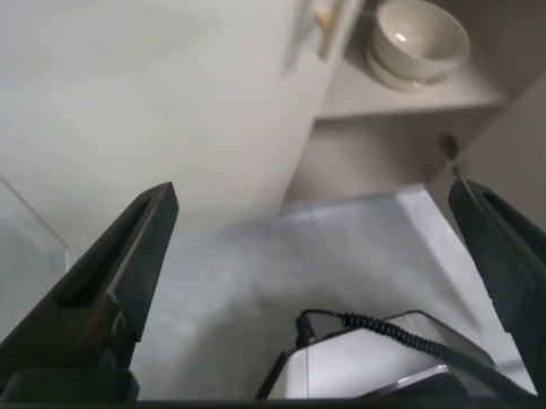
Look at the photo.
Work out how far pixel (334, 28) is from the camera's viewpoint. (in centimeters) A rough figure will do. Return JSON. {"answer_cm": 34}
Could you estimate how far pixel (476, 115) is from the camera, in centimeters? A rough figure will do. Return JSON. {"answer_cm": 69}
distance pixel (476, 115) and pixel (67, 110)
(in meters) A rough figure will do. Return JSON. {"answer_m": 0.67}
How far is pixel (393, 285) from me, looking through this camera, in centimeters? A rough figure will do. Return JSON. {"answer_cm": 88}
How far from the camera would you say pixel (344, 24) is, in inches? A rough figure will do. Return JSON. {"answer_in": 14}
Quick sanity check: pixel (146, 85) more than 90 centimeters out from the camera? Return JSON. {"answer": false}
